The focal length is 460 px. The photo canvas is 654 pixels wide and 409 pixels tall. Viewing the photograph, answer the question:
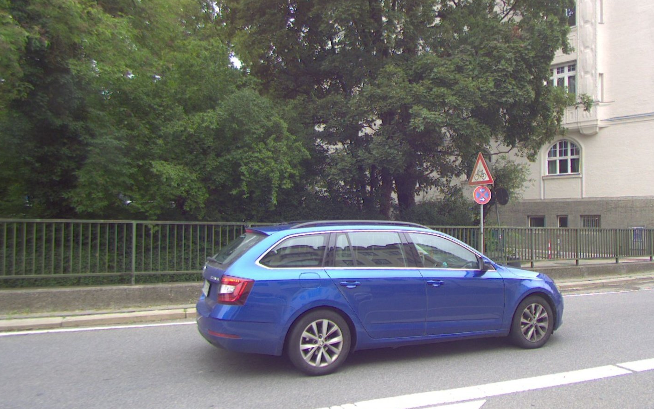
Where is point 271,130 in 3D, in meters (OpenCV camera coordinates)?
(-1.74, -2.25, 14.64)

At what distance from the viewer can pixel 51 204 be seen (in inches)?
502

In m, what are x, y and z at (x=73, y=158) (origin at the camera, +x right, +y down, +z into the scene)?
(-6.55, -1.14, 12.36)

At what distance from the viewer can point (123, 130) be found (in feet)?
40.3

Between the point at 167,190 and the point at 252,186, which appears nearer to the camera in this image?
the point at 167,190

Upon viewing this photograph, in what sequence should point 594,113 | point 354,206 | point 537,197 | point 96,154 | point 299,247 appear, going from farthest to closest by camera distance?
point 537,197, point 594,113, point 354,206, point 96,154, point 299,247

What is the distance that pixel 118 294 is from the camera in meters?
7.26

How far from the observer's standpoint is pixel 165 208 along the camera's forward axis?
1372 centimetres

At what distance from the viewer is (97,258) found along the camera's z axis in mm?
12883

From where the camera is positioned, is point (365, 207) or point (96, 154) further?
point (365, 207)

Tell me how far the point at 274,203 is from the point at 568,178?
17455 mm

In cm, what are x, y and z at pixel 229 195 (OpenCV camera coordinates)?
(-296, -26, 1427)

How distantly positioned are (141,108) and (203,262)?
33.9ft

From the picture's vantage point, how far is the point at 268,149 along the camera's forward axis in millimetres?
12953

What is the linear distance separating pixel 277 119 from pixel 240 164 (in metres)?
1.76

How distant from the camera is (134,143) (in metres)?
12.8

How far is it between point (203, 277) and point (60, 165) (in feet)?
32.0

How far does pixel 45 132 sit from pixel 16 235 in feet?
9.04

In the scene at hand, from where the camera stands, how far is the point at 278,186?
1459cm

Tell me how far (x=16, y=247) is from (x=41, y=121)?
3.29 m

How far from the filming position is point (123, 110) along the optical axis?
40.9ft

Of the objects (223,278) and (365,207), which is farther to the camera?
(365,207)

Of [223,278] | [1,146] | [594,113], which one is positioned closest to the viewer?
[223,278]
